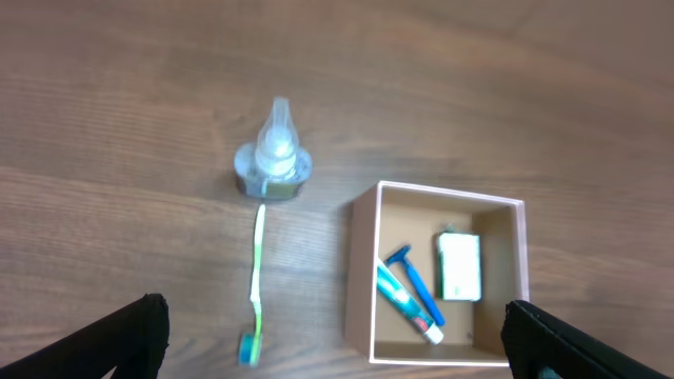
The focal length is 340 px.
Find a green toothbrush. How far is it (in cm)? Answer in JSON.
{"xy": [251, 338], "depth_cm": 39.5}
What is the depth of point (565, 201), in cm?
56.0
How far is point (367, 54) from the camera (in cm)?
53.5
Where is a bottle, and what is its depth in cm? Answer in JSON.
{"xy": [272, 162], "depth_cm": 32.9}
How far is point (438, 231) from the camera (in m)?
0.489
